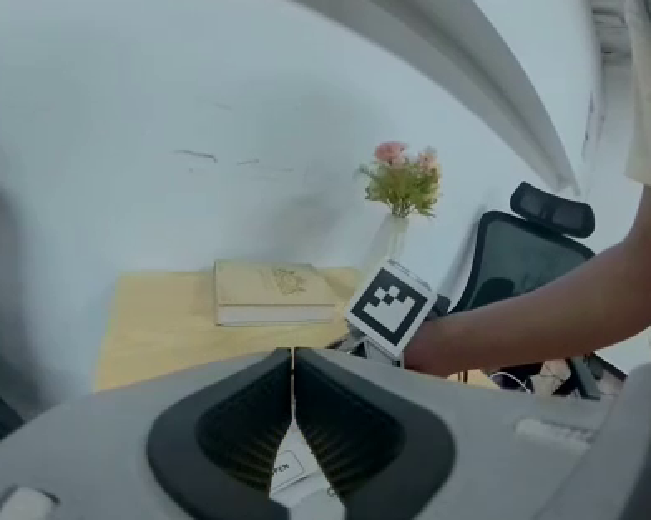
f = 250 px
Who's closer to the camera, the spot at pixel 497,216 or the spot at pixel 92,331?
The spot at pixel 92,331
Report the depth value at the spot at pixel 269,14. Use cm. Round it. Spell it out.
Thirty-three centimetres
How far does the camera sit from the spot at pixel 191,271 (cm)? Round it. Spell it out.
Fifty centimetres
How far is the spot at pixel 269,14 from the spot at pixel 293,161 (cm)? Round it. Spell it out.
Thirty-one centimetres
Report the depth value at the spot at pixel 263,186. Use cm. Round it. Spell it out.
Fifty centimetres
Quick check: how far is the spot at pixel 191,271 from the spot at pixel 263,186 (cm)? Round it. Spell it out.
Twenty-four centimetres
Is the spot at pixel 92,221 more distant from the camera than 20 centimetres? (Y/N)
Y
How far does the spot at pixel 293,161 lie from the point of view of this shot (cm)? Round it. Spell it out.
Fifty-one centimetres
